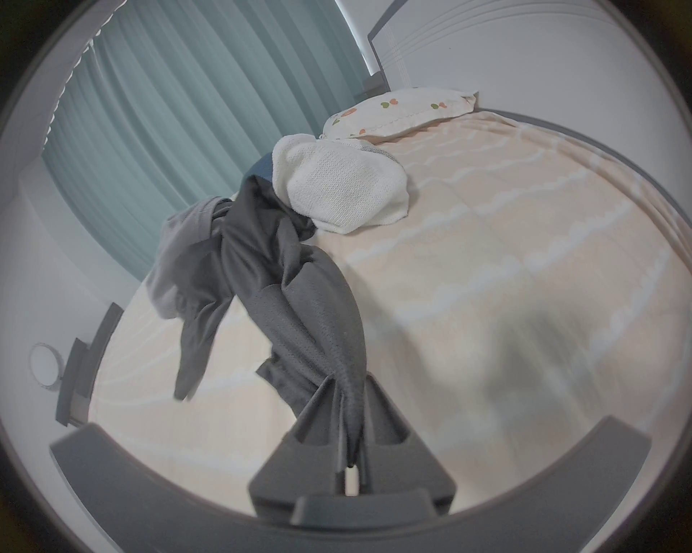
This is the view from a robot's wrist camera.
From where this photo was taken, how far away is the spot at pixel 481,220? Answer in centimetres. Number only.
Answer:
14.2
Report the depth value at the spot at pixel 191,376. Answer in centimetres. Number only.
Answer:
15.8
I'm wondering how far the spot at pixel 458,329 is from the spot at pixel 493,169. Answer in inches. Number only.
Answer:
9.0
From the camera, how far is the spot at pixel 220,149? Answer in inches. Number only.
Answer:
40.5
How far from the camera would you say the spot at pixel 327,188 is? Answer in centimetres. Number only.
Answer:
17.5
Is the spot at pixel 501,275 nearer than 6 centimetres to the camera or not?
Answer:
No.
